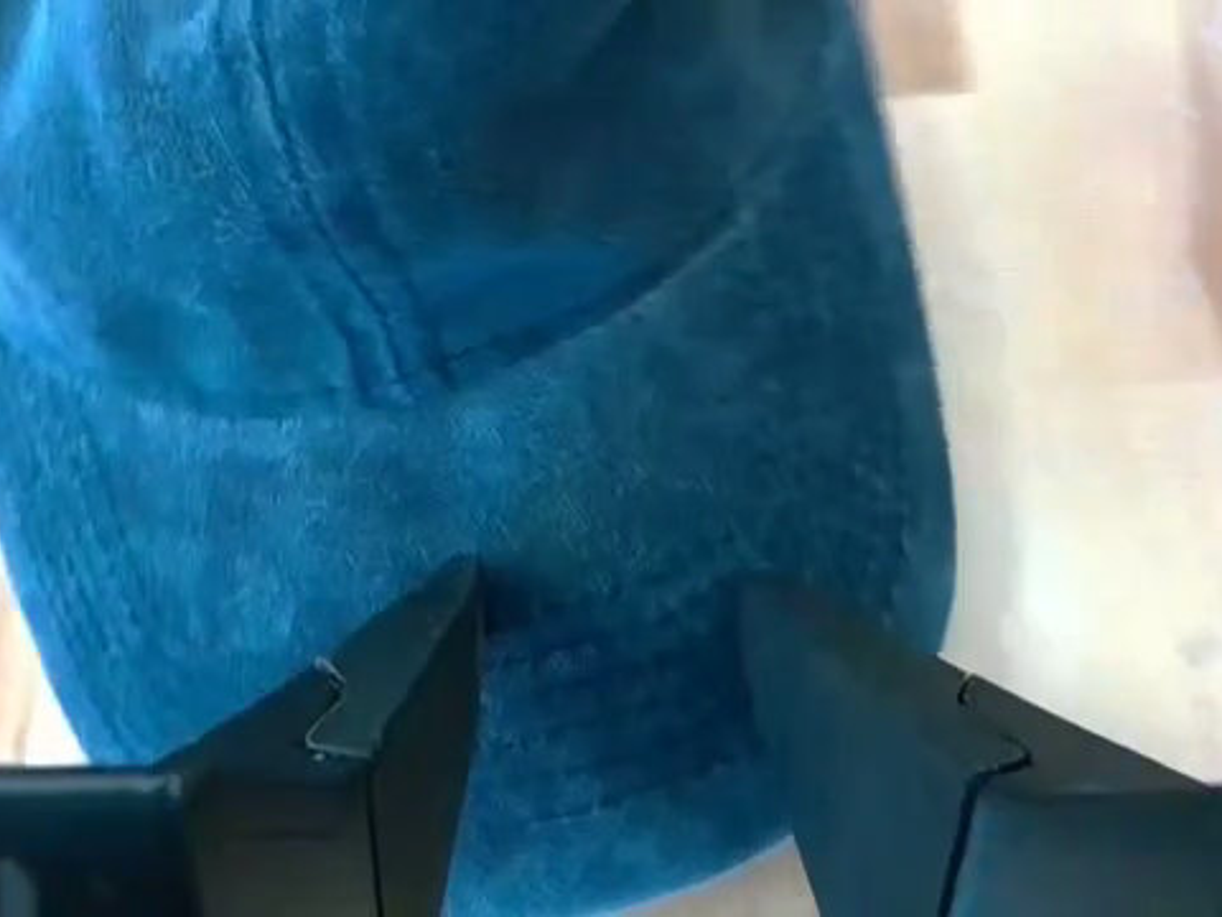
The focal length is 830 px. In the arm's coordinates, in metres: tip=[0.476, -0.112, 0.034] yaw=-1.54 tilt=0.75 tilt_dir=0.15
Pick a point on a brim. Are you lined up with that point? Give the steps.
Brim: pixel (604, 762)
Going straight down, the gripper lands at: (632, 611)
Error right in the image ≈ -0.005 m
Error up in the image ≈ -0.018 m
Image right, in the arm's axes = (cos(yaw), sin(yaw)) = (cos(-1.54), sin(-1.54)) = (0.031, -1.000)
Image up, in the arm's axes = (-sin(yaw), cos(yaw)) = (1.000, 0.031)
Move = error right * image right + error up * image up = -0.005 * (0.031, -1.000) + (-0.018) * (1.000, 0.031) = (-0.018, 0.004) m
New position = tip + move = (0.476, -0.112) + (-0.018, 0.004) = (0.458, -0.108) m
Distance to move = sqrt((-0.018)^2 + 0.004^2) = 0.018 m
Lined up (within 0.02 m)? 0.018 < 0.02, so yes
